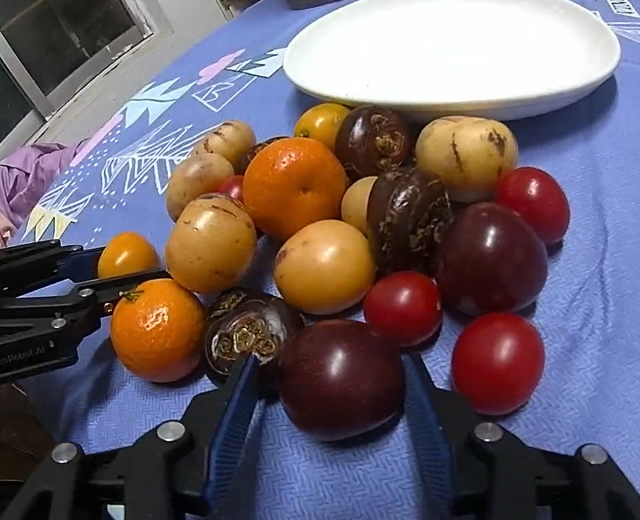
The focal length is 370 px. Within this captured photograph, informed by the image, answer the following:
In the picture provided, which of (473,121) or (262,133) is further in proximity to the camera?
(262,133)

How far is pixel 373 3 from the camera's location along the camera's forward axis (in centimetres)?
30.2

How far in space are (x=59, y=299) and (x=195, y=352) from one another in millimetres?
68

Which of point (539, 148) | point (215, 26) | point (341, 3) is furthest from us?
point (215, 26)

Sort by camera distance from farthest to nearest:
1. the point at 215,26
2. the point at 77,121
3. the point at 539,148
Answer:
the point at 215,26
the point at 77,121
the point at 539,148

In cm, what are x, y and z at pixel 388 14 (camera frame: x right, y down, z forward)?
(6.6, -24.5, 30.4)

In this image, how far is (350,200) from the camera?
153mm

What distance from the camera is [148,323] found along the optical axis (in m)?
0.134

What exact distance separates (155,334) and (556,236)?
6.34 inches

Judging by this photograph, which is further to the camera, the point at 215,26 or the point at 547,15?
the point at 215,26

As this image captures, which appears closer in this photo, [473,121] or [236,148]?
[473,121]

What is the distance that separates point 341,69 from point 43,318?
26.7 cm

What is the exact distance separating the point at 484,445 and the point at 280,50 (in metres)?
0.430

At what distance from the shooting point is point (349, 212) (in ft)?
0.500

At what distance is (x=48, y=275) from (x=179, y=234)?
0.387 ft

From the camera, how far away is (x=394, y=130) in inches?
6.57

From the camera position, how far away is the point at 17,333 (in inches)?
4.17

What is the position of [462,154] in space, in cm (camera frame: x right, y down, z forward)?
(5.5, -4.1, 13.3)

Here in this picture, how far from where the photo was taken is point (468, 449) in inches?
2.67

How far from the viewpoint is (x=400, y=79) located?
9.35 inches

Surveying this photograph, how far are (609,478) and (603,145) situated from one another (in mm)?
177

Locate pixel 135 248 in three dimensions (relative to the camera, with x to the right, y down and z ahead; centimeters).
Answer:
(-9.5, -0.6, 17.4)

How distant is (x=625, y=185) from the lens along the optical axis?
0.133m
